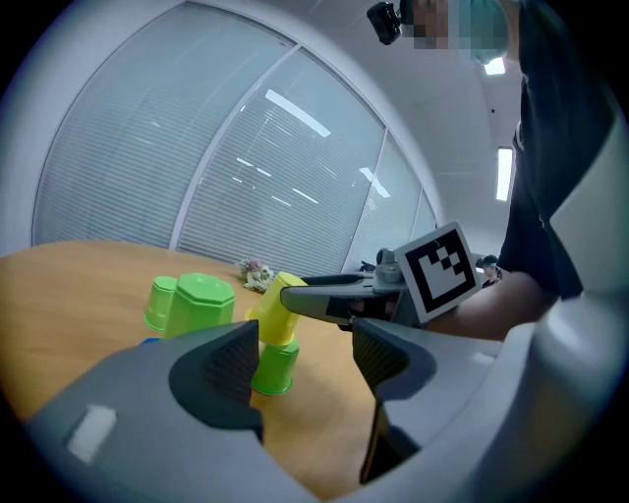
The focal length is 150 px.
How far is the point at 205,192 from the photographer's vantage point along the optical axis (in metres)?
0.604

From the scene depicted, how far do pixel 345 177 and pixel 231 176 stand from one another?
77.2 cm

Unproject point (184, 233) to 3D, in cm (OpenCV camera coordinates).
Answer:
(-61.0, -7.9, 58.3)

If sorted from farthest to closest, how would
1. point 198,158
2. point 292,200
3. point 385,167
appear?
point 385,167 > point 292,200 > point 198,158

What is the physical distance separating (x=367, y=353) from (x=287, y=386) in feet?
0.668

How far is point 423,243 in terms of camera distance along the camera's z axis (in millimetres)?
99

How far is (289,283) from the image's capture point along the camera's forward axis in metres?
0.167

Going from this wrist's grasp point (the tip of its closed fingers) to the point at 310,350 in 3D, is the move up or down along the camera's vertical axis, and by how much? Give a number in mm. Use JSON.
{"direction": "down", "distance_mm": 176}

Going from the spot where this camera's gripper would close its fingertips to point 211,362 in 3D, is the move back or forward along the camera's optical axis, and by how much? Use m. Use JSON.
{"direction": "back", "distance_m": 0.064}

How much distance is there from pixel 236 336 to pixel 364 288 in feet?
0.352

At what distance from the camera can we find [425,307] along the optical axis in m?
0.093

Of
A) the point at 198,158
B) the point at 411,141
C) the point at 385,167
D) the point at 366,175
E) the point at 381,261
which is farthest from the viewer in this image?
the point at 411,141

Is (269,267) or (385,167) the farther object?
(385,167)

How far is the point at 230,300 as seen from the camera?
0.357 feet

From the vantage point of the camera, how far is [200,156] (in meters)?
0.542

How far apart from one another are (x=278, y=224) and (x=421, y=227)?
7.432 ft

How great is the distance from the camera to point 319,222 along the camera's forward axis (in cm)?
98.3

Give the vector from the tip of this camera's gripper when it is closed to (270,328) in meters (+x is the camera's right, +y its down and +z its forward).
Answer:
(-0.055, 0.039, 0.048)

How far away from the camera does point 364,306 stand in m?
0.123

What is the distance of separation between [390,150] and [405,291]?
177.7 centimetres

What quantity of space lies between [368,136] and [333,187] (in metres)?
0.670

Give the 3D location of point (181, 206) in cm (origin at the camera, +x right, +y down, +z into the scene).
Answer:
(-59.5, -19.7, 53.7)

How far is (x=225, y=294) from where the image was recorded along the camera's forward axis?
108 mm

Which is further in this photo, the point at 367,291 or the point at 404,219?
the point at 404,219

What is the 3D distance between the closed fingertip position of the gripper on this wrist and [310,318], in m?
0.402

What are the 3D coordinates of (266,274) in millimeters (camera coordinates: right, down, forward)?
(-197, 110, 634)

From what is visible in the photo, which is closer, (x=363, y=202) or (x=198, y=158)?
(x=198, y=158)
